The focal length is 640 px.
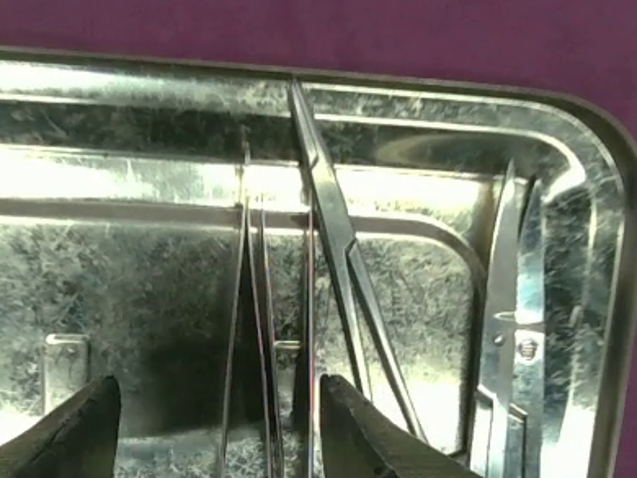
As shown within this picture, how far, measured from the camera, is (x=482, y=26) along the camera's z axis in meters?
0.174

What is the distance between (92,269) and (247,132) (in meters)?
0.054

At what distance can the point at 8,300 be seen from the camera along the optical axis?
15.7cm

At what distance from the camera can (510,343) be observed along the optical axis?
181 millimetres

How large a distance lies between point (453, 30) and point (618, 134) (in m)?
0.052

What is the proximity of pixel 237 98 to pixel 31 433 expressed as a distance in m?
0.095

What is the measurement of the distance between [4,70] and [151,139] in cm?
3.9

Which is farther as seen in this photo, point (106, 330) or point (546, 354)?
point (546, 354)

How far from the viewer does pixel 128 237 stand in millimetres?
162

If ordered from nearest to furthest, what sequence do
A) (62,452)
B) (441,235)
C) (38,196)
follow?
1. (62,452)
2. (38,196)
3. (441,235)

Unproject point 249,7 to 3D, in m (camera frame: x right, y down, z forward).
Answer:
(-0.018, -0.058, 0.162)

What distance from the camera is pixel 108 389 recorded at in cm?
12.6

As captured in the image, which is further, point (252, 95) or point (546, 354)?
point (546, 354)

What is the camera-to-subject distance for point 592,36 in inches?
7.08

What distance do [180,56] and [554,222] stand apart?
109mm

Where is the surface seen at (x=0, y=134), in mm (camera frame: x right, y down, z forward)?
(-79, -26, 153)

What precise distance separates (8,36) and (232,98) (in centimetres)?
5.7

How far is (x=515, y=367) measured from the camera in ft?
0.596

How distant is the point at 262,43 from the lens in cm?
16.4

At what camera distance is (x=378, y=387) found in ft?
0.581

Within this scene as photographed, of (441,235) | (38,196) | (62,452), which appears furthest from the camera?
(441,235)

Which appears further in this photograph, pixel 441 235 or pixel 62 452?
pixel 441 235

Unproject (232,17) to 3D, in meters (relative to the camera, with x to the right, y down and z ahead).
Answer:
(-0.022, -0.056, 0.162)
